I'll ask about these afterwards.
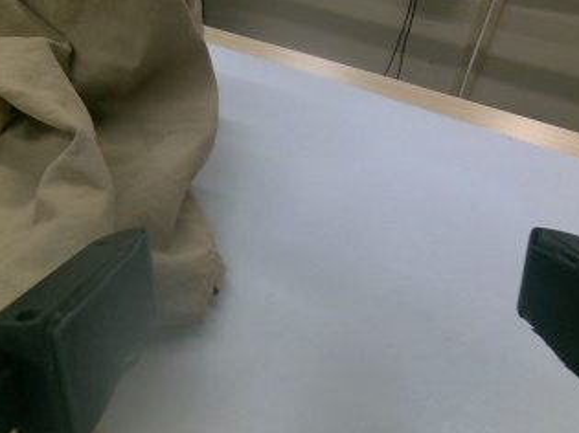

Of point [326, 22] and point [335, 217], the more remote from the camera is point [326, 22].
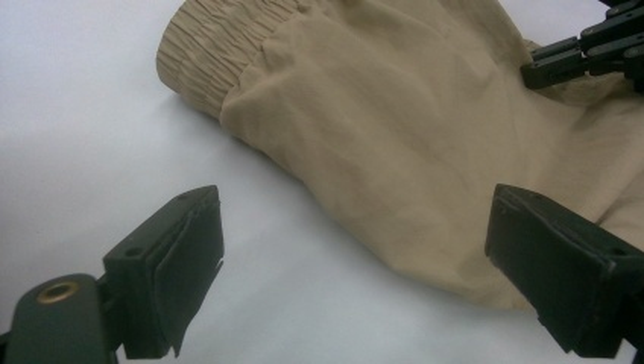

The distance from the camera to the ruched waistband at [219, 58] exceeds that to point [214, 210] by 8.6 cm.
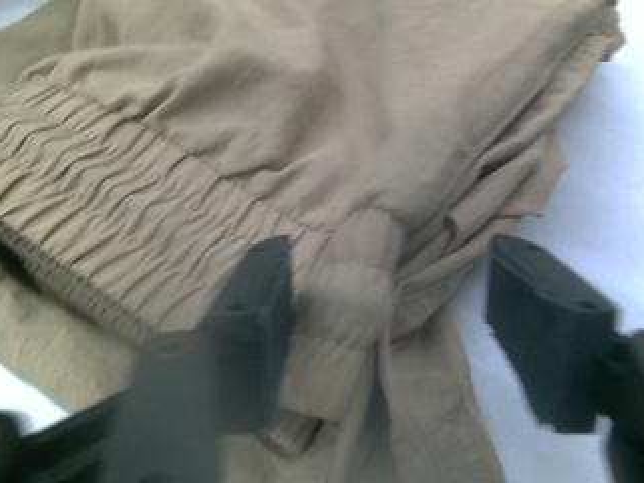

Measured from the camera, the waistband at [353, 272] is 9.9 cm away.
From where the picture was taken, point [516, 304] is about 8.1 cm away.
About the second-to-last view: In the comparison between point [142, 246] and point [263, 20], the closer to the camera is point [142, 246].
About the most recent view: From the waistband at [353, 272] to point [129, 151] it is 11.8 cm.
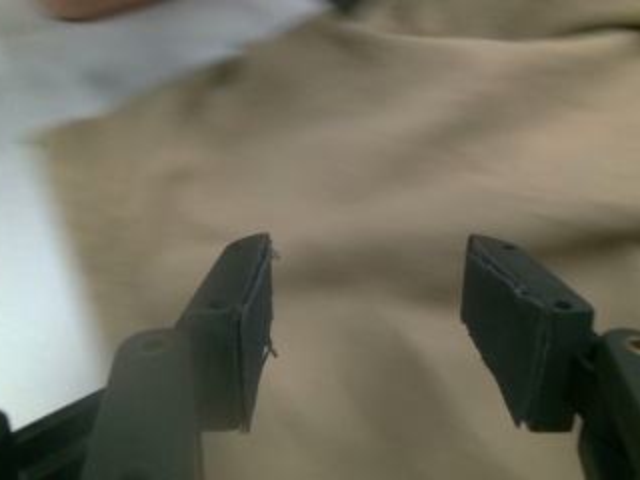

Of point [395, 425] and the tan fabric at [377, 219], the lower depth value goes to point [395, 425].
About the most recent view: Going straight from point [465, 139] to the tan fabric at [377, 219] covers 6.6 cm.
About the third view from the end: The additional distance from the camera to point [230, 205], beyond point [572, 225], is 10.4 cm.
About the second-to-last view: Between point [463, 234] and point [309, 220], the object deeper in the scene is point [309, 220].
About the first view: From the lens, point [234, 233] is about 22.3 cm away.
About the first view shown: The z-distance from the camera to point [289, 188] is 25.6 cm.
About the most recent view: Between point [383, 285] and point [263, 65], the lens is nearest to point [383, 285].
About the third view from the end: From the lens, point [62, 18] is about 22.9 cm away.
